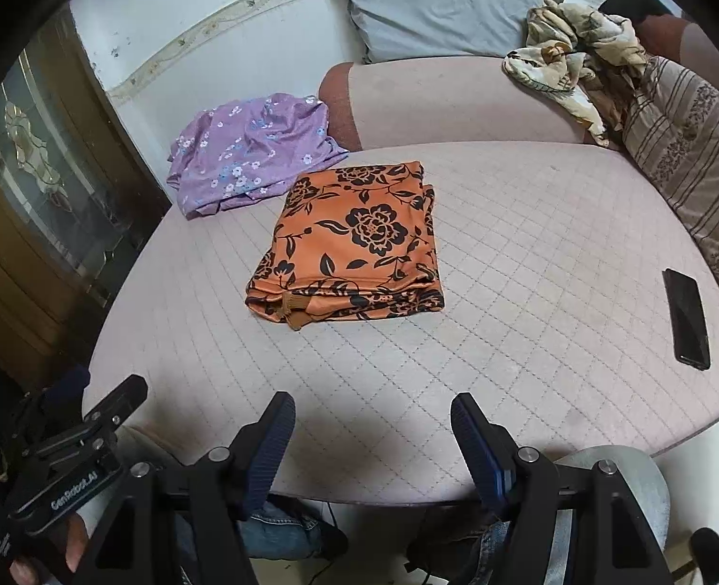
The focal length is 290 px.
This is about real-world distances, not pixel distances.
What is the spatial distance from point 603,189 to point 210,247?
2.627 ft

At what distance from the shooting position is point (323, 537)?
40.8 cm

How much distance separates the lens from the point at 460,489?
8.15 inches

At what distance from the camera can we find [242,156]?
576 mm

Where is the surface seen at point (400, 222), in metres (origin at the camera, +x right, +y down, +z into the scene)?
(0.053, -0.091, 0.371)

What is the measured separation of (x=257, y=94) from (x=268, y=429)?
3.488 ft

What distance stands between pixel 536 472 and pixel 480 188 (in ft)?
1.585

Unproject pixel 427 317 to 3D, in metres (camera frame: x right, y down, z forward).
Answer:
(0.077, 0.028, 0.327)

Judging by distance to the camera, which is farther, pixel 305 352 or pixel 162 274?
pixel 162 274

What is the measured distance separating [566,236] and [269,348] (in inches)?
17.82

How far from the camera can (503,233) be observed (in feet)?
1.257

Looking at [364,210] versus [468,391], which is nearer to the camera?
[468,391]

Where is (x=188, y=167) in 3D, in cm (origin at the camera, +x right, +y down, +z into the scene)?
(-49.0, -36.5, 67.8)

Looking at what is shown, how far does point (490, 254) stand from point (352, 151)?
17.91 inches

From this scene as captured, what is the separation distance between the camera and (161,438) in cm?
30.0

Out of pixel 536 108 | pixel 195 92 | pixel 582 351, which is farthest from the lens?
pixel 195 92

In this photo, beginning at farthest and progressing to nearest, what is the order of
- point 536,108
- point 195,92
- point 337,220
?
1. point 195,92
2. point 536,108
3. point 337,220

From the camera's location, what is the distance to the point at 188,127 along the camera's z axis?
711mm

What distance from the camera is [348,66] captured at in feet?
2.036

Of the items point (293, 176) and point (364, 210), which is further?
point (293, 176)

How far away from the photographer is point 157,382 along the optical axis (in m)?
0.362

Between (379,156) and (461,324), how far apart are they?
0.450 metres

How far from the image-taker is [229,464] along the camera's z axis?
6.9cm
